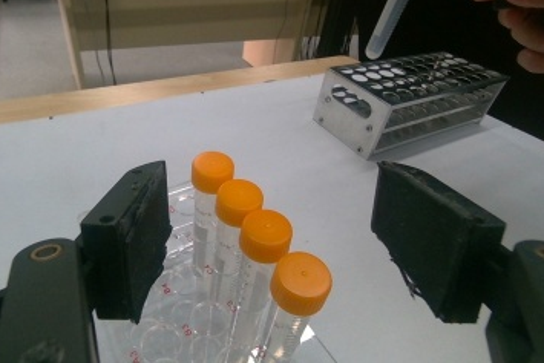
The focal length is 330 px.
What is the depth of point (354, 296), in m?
0.25
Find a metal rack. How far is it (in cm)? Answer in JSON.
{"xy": [409, 103], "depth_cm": 35.7}
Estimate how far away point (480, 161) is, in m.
0.41
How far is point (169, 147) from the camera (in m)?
0.37
